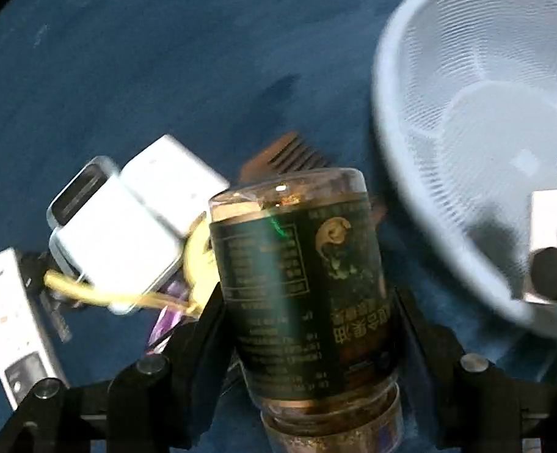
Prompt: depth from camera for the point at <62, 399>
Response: I'd estimate 69 millimeters.

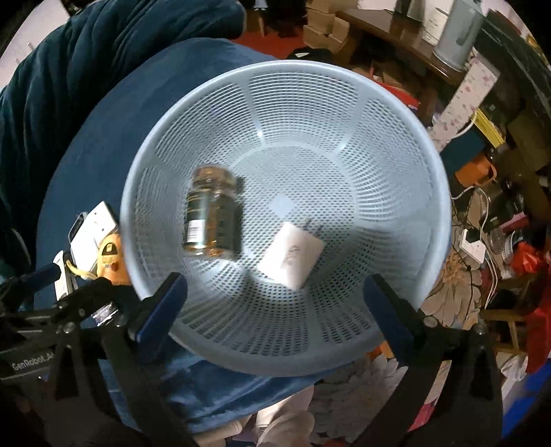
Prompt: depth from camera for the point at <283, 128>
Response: I'd estimate 221 millimeters.

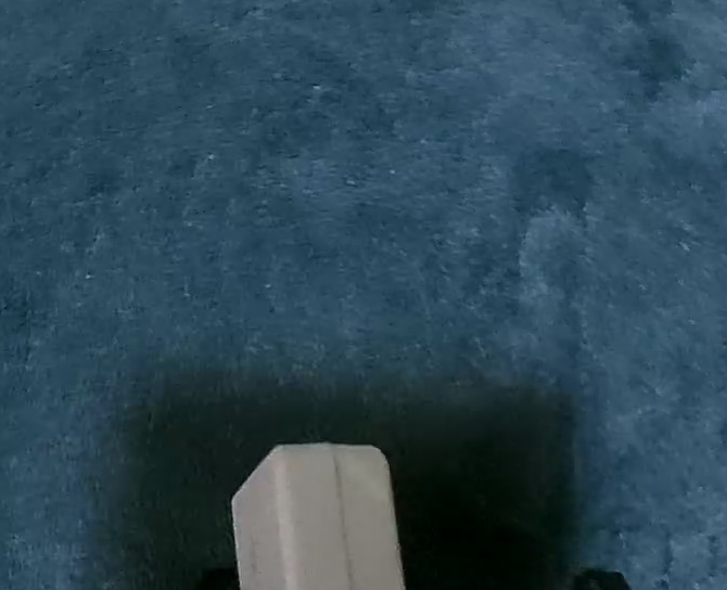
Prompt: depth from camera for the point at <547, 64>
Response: I'd estimate 148 millimeters.

